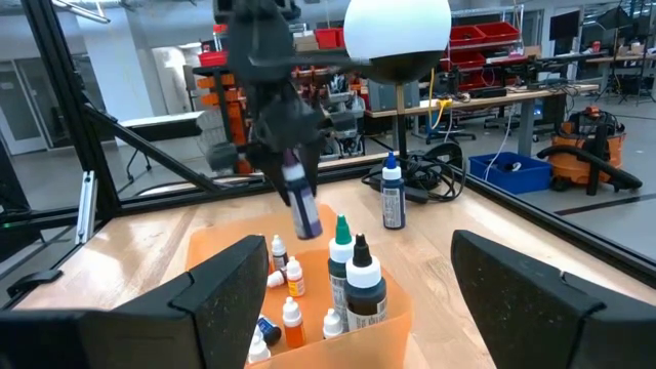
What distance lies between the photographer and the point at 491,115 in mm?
4513

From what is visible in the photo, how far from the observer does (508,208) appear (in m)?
0.54

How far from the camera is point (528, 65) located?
110.47 inches

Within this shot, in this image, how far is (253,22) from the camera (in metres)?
0.29

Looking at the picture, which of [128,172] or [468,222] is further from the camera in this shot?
[128,172]

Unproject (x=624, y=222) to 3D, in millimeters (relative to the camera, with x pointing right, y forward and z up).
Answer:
(1792, 2001, -224)

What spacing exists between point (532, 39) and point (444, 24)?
4651 millimetres

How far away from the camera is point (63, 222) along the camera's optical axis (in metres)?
0.67

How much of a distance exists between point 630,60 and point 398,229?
19.654 ft

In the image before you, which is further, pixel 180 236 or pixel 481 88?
pixel 481 88

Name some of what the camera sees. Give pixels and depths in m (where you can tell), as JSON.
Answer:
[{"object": "green-tipped bottle", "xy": [341, 254], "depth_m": 0.274}, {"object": "blue bottle", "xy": [393, 195], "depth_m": 0.495}, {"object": "white cap", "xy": [296, 172]}]

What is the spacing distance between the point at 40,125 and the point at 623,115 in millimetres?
7519

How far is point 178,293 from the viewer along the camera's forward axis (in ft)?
0.21

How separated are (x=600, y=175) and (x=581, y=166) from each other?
0.18 meters

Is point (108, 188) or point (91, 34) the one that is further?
point (91, 34)

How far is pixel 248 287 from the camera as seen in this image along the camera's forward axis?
3.34 inches

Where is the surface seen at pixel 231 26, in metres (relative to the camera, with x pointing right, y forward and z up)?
(-0.085, 0.287, 0.138)

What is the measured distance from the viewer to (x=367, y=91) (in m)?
2.34
